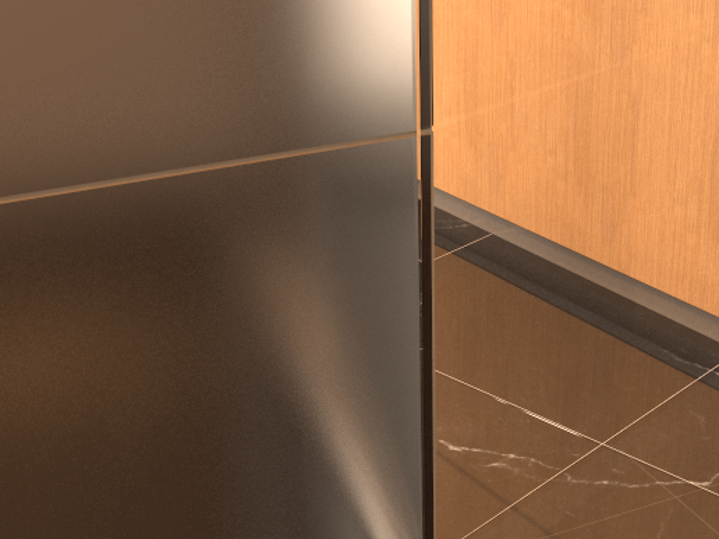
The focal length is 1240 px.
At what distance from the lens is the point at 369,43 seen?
1.89m

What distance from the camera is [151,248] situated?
6.14 feet

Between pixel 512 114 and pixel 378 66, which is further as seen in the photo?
pixel 378 66

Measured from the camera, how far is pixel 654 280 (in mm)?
1598

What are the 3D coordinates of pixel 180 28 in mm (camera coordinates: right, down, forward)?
(-254, -343, 1764)

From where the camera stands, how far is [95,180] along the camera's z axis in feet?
5.90

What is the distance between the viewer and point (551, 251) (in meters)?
1.76

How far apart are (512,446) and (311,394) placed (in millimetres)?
352

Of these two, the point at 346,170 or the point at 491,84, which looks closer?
the point at 491,84

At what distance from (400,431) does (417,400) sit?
0.06 metres

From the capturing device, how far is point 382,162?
1973 millimetres

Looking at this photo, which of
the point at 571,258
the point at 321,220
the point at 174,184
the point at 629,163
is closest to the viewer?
the point at 629,163

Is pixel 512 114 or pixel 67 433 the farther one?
pixel 67 433

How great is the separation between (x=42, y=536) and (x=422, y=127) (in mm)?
888

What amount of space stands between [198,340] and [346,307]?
9.9 inches

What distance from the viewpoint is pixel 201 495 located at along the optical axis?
6.80 feet

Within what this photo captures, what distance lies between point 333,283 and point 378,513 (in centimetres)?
48

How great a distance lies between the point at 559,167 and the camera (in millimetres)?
1700

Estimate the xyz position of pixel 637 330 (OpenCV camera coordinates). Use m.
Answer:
(0.37, 0.08, 1.65)

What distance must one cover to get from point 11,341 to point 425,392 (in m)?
0.71

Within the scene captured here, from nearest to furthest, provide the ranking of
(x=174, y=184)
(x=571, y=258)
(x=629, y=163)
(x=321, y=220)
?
(x=629, y=163) < (x=571, y=258) < (x=174, y=184) < (x=321, y=220)

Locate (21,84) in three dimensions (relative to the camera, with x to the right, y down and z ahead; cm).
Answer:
(-46, -25, 171)

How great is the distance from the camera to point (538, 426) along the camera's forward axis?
6.22ft
